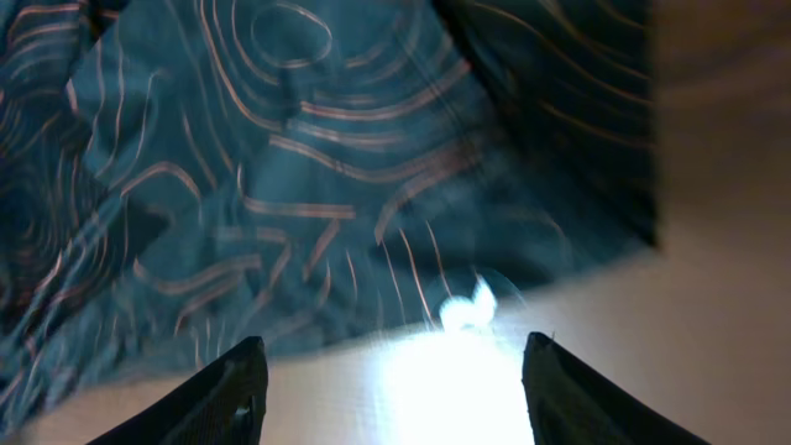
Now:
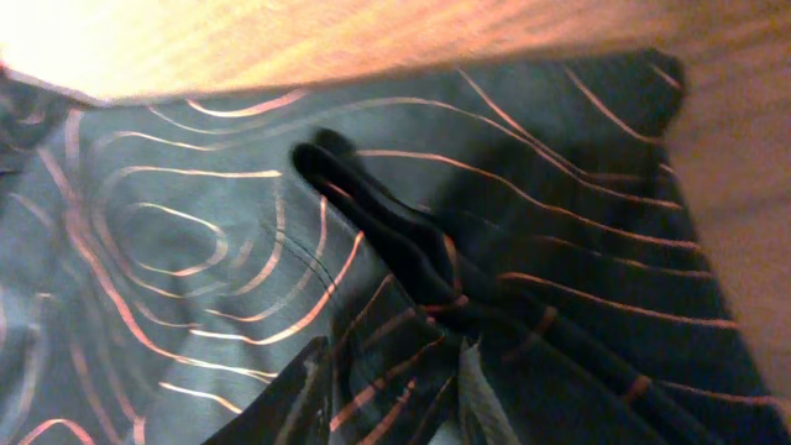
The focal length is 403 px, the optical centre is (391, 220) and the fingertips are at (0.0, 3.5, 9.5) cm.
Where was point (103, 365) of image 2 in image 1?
[206, 123]
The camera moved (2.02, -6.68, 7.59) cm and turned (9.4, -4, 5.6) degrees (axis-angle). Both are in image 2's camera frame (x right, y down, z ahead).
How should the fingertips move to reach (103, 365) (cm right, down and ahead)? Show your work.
In image 1: (206, 123)
Lens distortion: small
Corrected for the turn = (206, 123) rotated by (-9.4, 4, -5.6) degrees = (238, 209)
Shift in y = 209 - 365 = -156 px
Pixels from centre = 209 - 220 = -11 px
Depth = (focal length * move down - pixels from centre * move ahead) / shift = (403 * (-6.68) - (-11) * 7.59) / (-156) = (-2692.04 - (-83.49)) / (-156) = -2608.55 / (-156) = 16.7 cm
Right of the camera ≈ -12.1 cm
Down from the camera ≈ 6.1 cm
From the fingertips = (right, down, depth) - fingertips = (-12.1, 6.1, 16.7) - (0.0, 3.5, 9.5) = (-12.1, 2.6, 7.2) cm
Would the fingertips close on that exact spot? no
